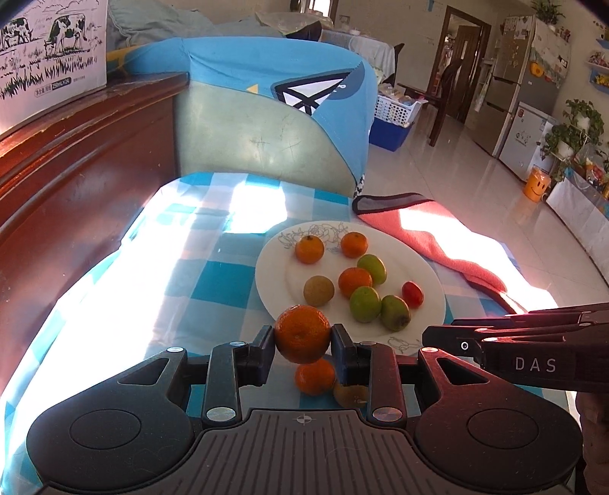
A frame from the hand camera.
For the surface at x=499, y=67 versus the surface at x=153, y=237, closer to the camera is the surface at x=153, y=237.
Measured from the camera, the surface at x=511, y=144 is 7.0 feet away.
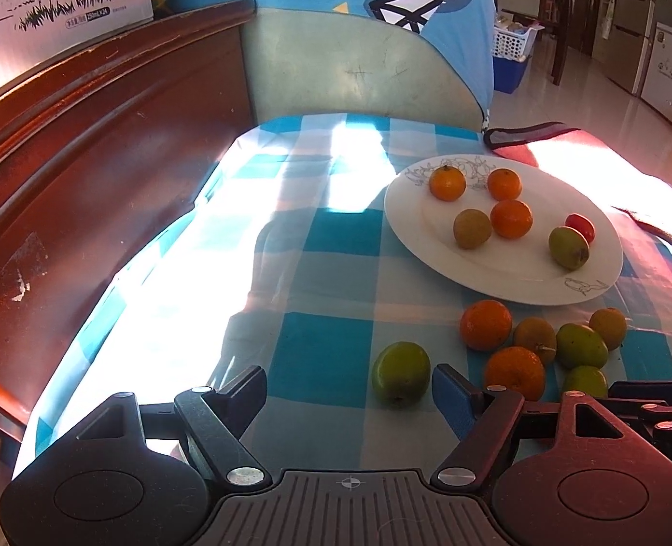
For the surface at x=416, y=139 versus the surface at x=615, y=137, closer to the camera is the surface at x=416, y=139.
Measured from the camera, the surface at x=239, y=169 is 1.2 feet away.
